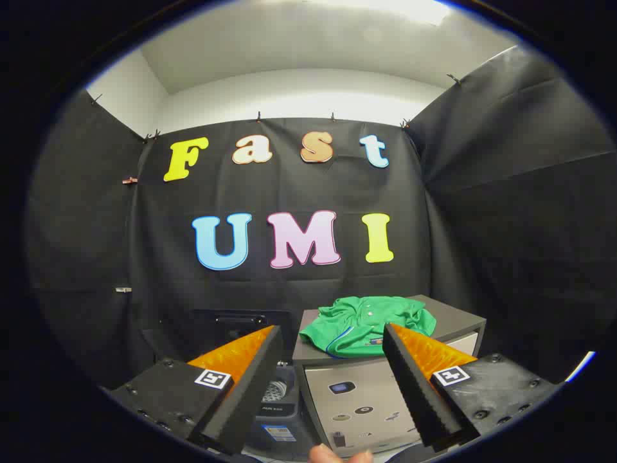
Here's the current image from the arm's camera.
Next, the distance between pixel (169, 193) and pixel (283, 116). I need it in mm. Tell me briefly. The distance separating pixel (169, 193) and pixel (283, 116) is roughly 918 mm.
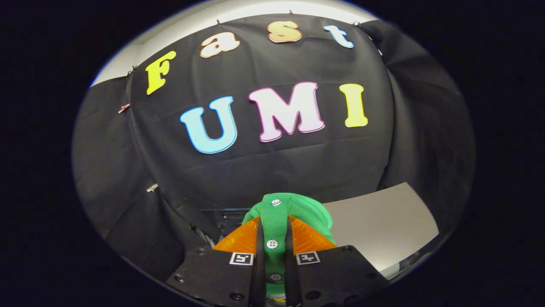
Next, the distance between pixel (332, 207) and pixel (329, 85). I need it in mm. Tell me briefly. The distance separating pixel (332, 207) and pixel (329, 85) is roughly 681 mm.
